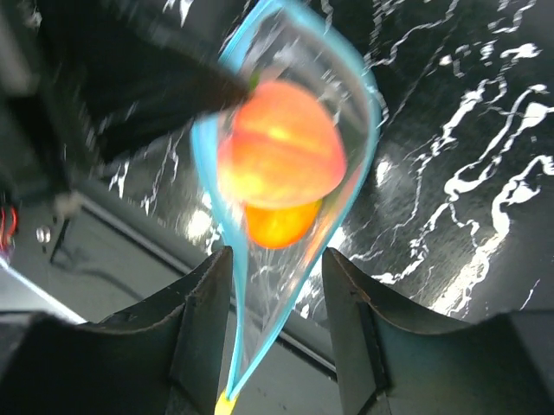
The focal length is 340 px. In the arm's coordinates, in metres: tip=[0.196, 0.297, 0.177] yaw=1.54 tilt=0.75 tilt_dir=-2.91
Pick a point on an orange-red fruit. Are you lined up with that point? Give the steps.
Orange-red fruit: pixel (281, 160)
Spot straight below the gripper: (322, 205)
Offset right in the image ≈ -0.005 m
Offset up in the image ≈ 0.041 m
Image right, in the arm's axes = (cos(yaw), sin(yaw)) = (cos(1.54), sin(1.54)) = (0.031, 1.000)
Image up, in the arm's axes = (-sin(yaw), cos(yaw)) = (-1.000, 0.031)
Move = offset right × image right + offset up × image up = -0.005 × (0.031, 1.000) + 0.041 × (-1.000, 0.031) = (-0.041, -0.004) m
New position = tip + move = (0.196, 0.297) + (-0.041, -0.004) = (0.155, 0.293) m
Length of the move = √((-0.041)² + (-0.004)²) = 0.041 m
Lined up (within 0.02 m)? 0.041 ≥ 0.02, so no
